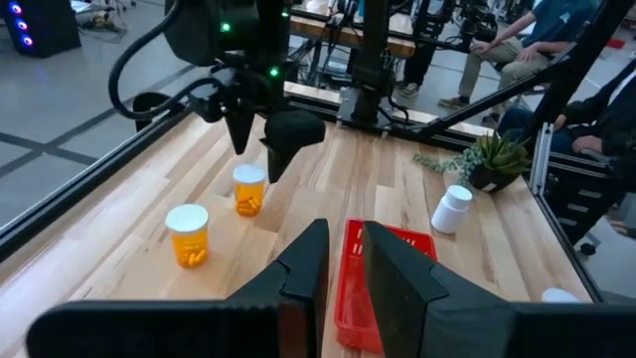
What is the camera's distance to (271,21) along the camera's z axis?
0.32 meters

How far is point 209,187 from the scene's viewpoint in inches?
19.94

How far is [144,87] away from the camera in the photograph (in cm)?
258.4

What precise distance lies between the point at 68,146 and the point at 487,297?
232.2 cm

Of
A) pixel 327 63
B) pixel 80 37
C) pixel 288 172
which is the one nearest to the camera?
pixel 288 172

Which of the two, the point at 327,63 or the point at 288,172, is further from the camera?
the point at 327,63

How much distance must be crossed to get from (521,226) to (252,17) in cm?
53.8

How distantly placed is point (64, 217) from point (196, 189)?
0.549ft

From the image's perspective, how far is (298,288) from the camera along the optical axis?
0.06m

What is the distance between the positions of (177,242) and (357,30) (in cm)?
151.9

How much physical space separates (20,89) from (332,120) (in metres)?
2.65

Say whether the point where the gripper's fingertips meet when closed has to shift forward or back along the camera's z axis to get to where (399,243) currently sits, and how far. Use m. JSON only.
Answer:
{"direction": "back", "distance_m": 0.023}

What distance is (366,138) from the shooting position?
71.9 centimetres

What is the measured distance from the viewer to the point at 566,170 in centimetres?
71.1

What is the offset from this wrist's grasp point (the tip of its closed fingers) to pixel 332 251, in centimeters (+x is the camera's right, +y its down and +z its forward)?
(0.7, 7.6, 33.4)

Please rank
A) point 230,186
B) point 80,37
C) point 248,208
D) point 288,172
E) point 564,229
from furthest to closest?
point 80,37, point 564,229, point 288,172, point 230,186, point 248,208

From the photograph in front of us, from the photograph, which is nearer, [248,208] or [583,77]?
[248,208]

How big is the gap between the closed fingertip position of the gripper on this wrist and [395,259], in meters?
0.03

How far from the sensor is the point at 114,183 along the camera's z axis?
1.568 ft

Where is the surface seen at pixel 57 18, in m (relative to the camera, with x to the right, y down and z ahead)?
(-2.246, -1.395, 2.724)

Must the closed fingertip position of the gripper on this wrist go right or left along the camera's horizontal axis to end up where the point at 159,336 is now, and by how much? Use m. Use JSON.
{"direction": "left", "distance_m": 0.028}

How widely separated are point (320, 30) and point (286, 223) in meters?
1.39

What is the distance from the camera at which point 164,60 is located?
10.065 ft

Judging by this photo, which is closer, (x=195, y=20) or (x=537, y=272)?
(x=195, y=20)

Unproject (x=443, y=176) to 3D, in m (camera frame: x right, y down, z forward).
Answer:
(0.248, -0.011, 0.644)

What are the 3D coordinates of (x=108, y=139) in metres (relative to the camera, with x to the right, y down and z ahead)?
(-1.288, -0.256, 1.946)

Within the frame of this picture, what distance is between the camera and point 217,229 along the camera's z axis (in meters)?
0.44
